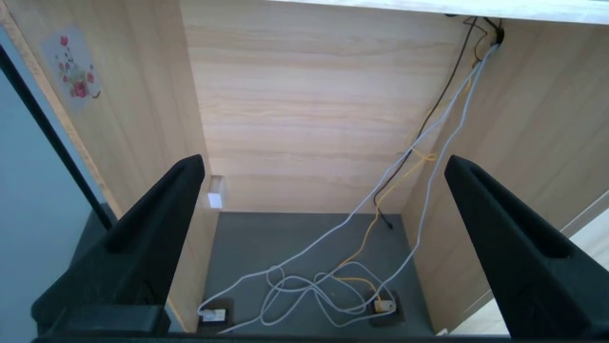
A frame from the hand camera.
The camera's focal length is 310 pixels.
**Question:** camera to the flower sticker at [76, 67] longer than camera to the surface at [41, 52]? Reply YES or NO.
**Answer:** YES

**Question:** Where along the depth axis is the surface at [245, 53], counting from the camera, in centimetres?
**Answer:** 76.5 centimetres

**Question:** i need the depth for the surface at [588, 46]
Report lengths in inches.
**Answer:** 21.4 inches

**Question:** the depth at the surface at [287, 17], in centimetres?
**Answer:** 71.4 centimetres

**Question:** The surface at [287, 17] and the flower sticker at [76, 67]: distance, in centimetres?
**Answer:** 47.6 centimetres

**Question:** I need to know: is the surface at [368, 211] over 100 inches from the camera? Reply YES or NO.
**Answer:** NO

